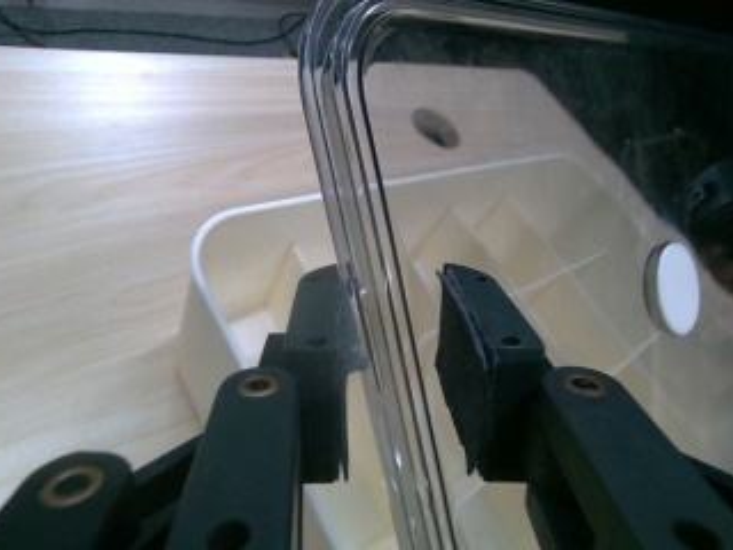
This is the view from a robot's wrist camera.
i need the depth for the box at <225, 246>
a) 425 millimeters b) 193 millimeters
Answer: b
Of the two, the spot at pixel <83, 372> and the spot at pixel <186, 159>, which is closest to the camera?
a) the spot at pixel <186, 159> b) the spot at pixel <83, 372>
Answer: b
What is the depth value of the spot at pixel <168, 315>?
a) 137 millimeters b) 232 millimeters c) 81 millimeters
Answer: b
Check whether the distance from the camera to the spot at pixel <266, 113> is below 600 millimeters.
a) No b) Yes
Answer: b
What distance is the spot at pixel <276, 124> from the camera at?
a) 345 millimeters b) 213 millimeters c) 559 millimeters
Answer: a
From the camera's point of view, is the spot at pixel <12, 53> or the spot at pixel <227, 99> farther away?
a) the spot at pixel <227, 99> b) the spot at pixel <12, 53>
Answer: a
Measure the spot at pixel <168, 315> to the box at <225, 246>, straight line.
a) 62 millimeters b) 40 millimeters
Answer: a
